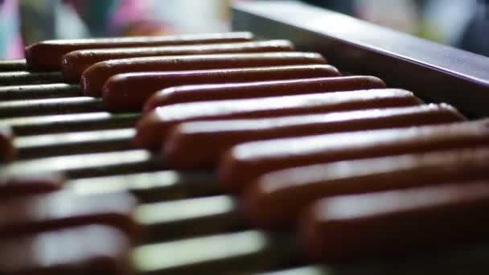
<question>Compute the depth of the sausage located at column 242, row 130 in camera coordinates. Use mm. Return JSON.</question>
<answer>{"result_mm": 390}</answer>
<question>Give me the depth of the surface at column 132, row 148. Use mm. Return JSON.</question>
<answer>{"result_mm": 413}</answer>
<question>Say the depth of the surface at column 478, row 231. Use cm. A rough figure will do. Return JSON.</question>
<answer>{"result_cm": 34}</answer>
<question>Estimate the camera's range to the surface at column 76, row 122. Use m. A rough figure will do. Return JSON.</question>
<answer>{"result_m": 0.43}</answer>
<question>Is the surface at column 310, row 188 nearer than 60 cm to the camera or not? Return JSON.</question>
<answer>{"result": true}</answer>
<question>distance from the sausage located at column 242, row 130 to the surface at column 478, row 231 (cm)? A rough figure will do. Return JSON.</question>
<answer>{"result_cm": 11}</answer>
